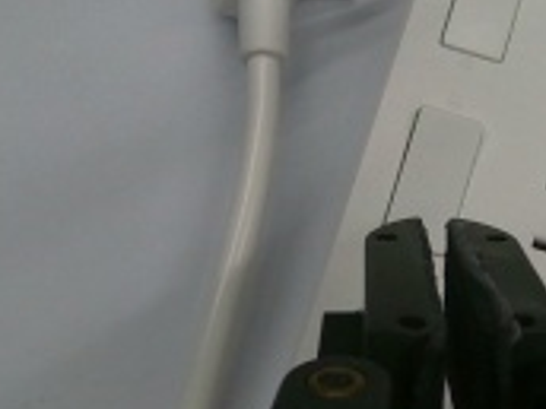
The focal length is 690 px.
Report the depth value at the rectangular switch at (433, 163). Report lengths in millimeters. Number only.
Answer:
134
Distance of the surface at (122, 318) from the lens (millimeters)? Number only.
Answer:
156
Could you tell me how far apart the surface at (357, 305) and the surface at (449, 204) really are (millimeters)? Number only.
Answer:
28
